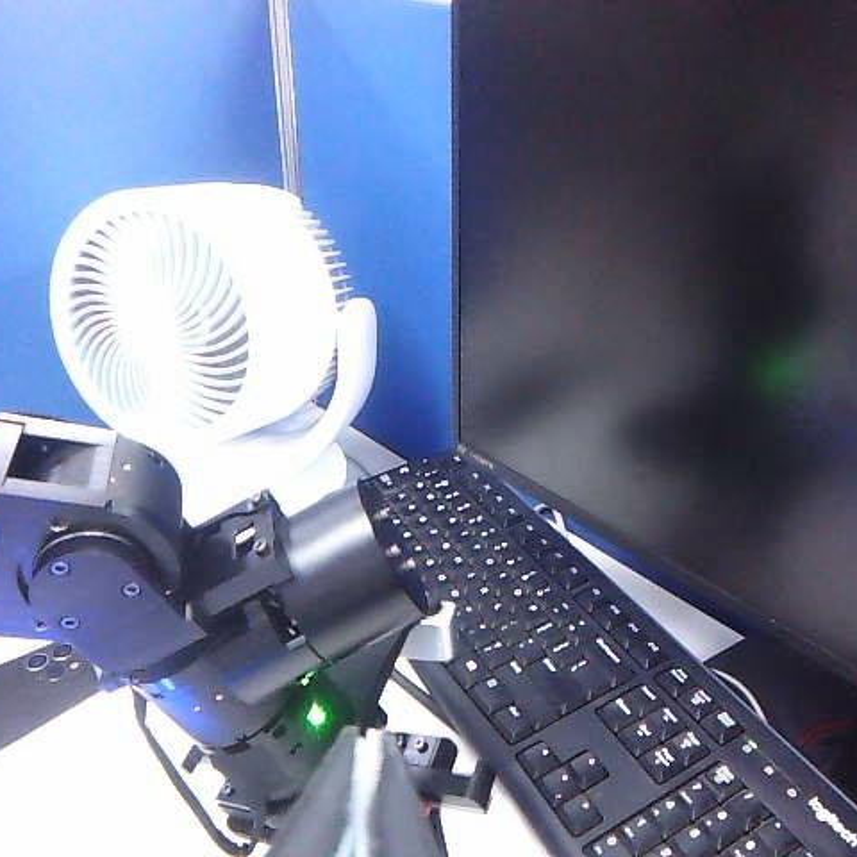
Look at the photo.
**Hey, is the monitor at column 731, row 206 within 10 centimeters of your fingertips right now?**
no

